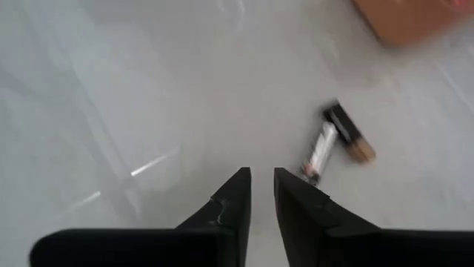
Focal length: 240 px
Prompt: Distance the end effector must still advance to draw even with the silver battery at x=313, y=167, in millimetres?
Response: About 48 mm

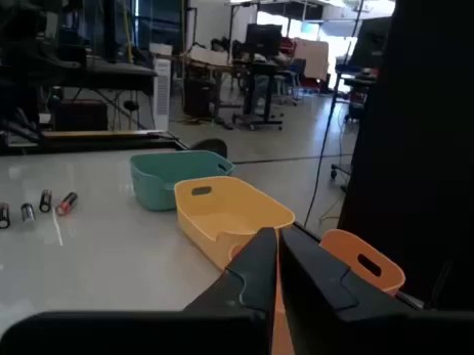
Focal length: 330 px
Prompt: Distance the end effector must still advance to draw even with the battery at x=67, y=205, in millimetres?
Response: About 317 mm

